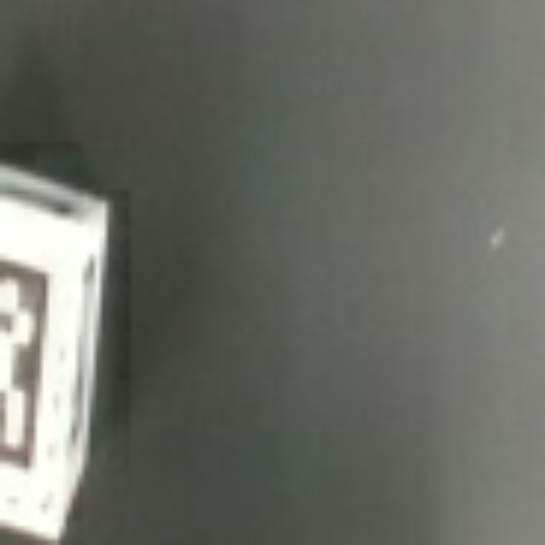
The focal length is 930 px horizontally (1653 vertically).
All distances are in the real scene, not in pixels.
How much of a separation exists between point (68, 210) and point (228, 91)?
0.109 ft

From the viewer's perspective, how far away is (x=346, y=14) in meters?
0.184

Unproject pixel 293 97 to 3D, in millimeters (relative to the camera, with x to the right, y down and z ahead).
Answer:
(4, -19, 184)

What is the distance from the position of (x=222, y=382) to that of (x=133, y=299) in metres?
0.020

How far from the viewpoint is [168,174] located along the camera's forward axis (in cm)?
18.4

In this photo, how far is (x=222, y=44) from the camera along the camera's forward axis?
18.3 cm

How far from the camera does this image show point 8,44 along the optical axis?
18.0 centimetres

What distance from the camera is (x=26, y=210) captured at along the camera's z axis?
15.4 centimetres

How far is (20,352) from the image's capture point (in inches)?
6.08

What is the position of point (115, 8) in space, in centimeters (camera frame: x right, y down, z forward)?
(-3.0, -2.8, 18.1)

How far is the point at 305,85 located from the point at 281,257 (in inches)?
0.76

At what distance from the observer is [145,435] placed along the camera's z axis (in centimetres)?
18.7

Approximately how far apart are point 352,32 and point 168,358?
0.167ft

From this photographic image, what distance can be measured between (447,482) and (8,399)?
0.089 m

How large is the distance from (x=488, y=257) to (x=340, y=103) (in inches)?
1.38

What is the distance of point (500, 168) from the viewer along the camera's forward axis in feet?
0.618

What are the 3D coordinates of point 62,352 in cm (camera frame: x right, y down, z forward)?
(-3.5, 0.7, 15.5)

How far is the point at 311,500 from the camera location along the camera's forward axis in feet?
0.624
